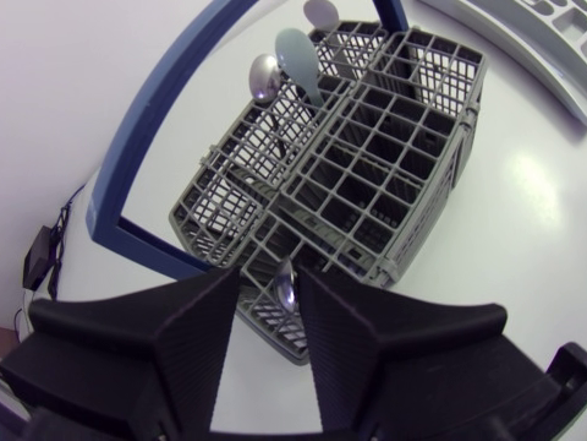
How far from the pale blue spoon @ (295, 61) is the blue handle @ (129, 156) in centimetres? Digits only.
11.8
For this image, is the camera closer to the blue handle @ (129, 156) or not, when compared with the surface at (104, 71)?
yes
How far is the silver spoon @ (264, 76) away from the surface at (88, 63) in centimetres? Digits only.
47.9
Which one's nearer, the pale blue spoon @ (295, 61) or the silver spoon @ (264, 76)?
pale blue spoon
Range to the surface at (66, 58) in centimetres? Digits only.
33.5
Tell me the distance from the viewpoint to the surface at (489, 224). (in centimetres) Digits only.
20.1
Report the depth value at the surface at (88, 63). (in centimetres) Digits only.
37.4
Find which of the surface at (450, 58) and the surface at (138, 156) lies farther from the camera.
surface at (450, 58)
